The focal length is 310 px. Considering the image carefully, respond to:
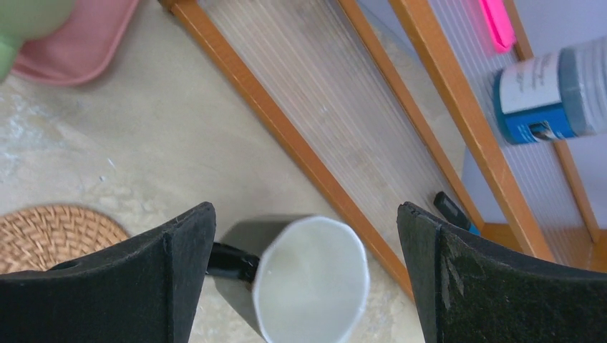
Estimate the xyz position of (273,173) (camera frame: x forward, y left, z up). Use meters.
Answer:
(0.299, 0.034, 0.003)

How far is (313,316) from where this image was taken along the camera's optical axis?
0.232m

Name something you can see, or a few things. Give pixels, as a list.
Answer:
- black cup [311, 274]

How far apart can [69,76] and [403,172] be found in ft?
1.154

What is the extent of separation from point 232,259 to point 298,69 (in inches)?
8.40

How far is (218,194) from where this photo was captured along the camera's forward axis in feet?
0.875

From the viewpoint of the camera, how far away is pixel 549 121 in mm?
215

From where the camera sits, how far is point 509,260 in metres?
0.078

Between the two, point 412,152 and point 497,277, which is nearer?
point 497,277

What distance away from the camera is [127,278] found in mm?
77

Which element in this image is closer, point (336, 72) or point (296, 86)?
point (296, 86)

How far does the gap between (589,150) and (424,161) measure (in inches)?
7.38

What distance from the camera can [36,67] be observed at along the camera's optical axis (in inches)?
7.81

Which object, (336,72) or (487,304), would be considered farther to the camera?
(336,72)

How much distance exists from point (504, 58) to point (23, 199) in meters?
0.368

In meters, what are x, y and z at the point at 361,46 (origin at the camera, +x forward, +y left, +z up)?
(0.373, -0.062, 0.158)

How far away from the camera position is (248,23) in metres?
0.291

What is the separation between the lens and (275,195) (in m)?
0.299
